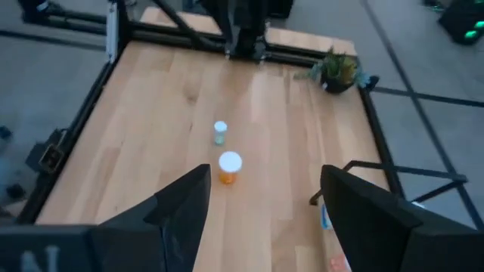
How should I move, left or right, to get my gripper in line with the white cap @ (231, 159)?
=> left
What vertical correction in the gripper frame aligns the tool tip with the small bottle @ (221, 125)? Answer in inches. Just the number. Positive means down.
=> 4.5
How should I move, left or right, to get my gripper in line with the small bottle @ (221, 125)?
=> left
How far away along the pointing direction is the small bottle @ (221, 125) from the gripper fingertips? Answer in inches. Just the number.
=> 16.1
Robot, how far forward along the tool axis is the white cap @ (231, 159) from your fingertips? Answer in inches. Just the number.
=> 13.3
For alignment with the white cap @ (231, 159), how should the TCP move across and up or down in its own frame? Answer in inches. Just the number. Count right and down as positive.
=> [-1.2, 6.3]
